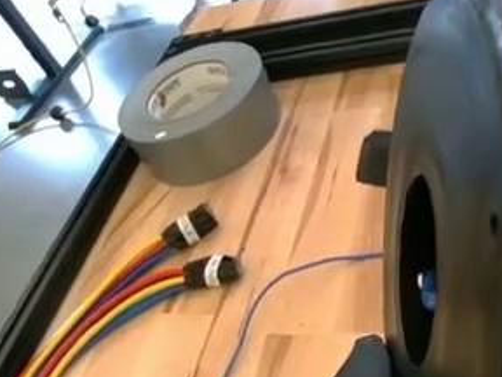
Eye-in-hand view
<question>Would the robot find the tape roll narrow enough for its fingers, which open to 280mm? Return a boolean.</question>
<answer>True</answer>
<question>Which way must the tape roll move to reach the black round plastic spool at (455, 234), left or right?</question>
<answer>Right</answer>
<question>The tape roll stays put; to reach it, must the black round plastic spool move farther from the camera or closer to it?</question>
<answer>Farther</answer>
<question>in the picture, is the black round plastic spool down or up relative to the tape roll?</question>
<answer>Down</answer>
